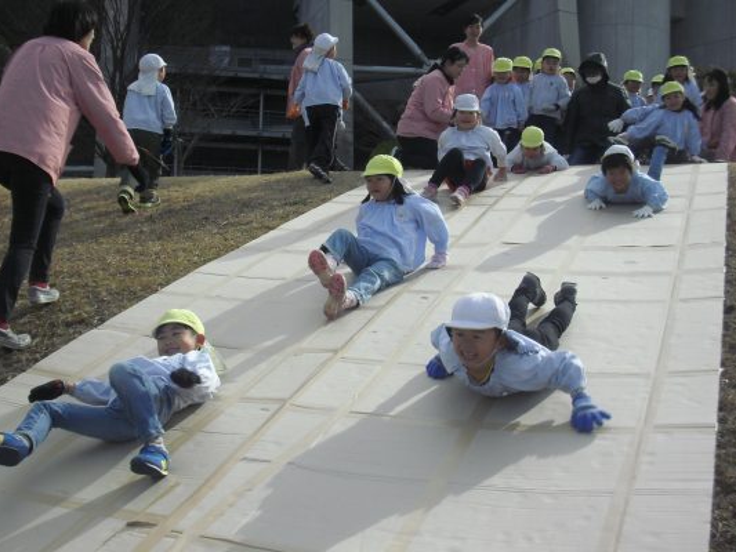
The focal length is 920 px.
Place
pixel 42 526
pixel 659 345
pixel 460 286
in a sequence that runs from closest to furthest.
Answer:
pixel 42 526 → pixel 659 345 → pixel 460 286

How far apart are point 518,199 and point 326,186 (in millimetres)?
2228

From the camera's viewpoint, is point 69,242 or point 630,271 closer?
point 630,271

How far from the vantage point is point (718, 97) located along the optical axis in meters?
10.3

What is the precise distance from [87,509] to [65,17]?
3014mm

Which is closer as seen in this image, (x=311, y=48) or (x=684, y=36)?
(x=311, y=48)

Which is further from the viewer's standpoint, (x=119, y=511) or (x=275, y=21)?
(x=275, y=21)

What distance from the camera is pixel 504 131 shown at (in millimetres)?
10787

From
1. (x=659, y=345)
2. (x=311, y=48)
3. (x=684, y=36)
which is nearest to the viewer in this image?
(x=659, y=345)

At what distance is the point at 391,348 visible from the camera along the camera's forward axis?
5012mm

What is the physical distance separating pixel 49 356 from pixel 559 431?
298 centimetres

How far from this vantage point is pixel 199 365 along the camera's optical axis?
14.5 ft

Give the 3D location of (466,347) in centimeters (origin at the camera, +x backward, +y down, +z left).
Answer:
(-401, 31, -43)

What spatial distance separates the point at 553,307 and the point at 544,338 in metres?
0.86

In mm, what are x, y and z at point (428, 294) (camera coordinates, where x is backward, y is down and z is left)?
(-5822, 118, -386)

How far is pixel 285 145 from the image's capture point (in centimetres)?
2688

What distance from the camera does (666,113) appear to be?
9551mm

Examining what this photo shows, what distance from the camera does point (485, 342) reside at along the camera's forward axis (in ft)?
13.1

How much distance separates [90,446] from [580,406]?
2237mm

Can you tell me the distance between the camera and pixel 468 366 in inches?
163

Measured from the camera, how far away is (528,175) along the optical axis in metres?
9.44

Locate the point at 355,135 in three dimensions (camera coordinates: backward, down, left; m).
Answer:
(-25.37, -3.88, 0.34)

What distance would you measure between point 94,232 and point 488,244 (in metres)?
3.54
